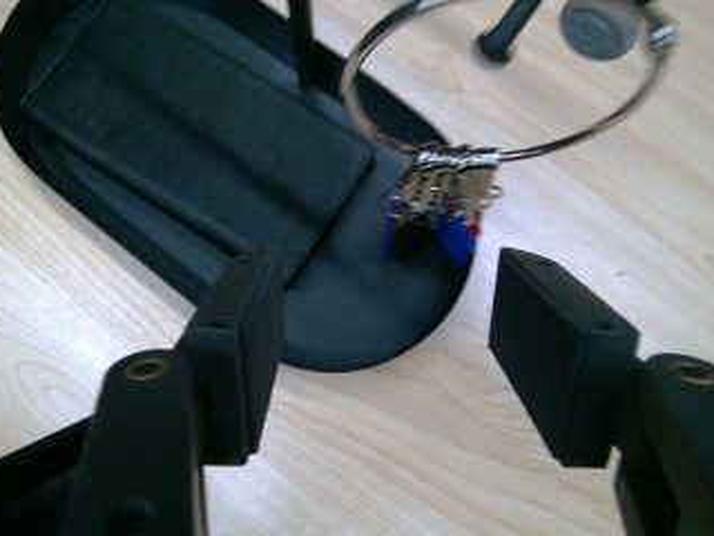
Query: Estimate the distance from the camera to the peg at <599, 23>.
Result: 12.0 inches
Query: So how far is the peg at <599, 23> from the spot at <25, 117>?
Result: 13.8 inches
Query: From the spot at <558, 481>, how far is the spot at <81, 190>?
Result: 12.4 inches
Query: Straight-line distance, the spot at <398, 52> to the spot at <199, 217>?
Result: 6.2 inches
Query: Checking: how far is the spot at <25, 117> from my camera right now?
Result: 10.6 inches
